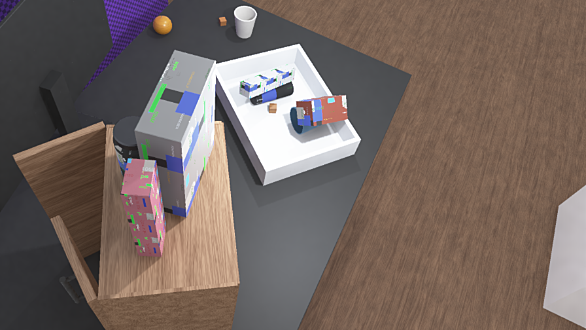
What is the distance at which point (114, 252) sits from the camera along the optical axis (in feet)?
2.43

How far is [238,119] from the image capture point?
1.38 m

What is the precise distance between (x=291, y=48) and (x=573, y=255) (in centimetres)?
161.2

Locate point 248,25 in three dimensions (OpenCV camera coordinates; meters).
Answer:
(-0.145, -0.456, 1.604)

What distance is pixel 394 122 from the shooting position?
2710 mm

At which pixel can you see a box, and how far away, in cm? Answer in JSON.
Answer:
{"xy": [267, 80], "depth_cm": 140.7}

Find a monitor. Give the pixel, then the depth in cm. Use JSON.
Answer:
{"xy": [38, 78], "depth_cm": 107.8}

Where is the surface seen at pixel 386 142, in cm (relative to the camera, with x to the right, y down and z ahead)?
(50.0, -12.1, 262.7)

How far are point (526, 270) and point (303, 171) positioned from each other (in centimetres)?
151.1

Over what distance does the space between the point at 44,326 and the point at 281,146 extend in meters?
0.75

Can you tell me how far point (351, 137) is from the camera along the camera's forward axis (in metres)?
1.43

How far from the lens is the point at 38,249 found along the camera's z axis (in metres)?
1.18

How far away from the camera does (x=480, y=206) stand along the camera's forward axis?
8.190ft

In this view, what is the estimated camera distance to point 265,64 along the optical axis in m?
1.56

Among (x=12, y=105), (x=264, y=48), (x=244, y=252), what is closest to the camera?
(x=12, y=105)

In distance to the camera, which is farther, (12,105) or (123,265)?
(12,105)

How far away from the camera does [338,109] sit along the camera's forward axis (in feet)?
4.51

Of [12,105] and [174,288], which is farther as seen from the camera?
[12,105]

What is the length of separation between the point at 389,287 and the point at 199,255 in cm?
159.4

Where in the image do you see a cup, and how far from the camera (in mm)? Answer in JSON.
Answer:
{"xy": [244, 21], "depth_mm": 1581}
